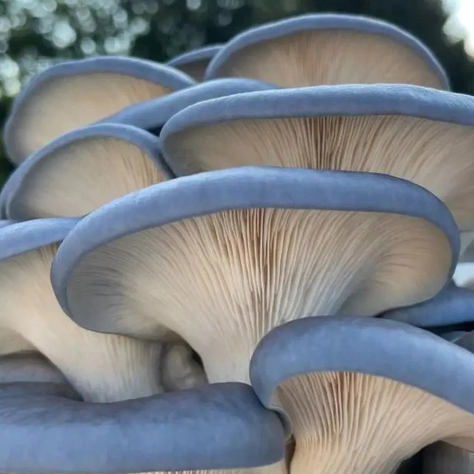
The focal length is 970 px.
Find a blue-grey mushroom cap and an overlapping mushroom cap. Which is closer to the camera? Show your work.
Blue-grey mushroom cap: at (239, 197), depth ≈ 21.8 cm
Overlapping mushroom cap: at (253, 255), depth ≈ 25.0 cm
Comparison: 21.8 < 25.0
Closer to the camera: blue-grey mushroom cap
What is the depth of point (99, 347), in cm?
28.4
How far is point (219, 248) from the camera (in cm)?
24.6
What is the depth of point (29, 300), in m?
0.279
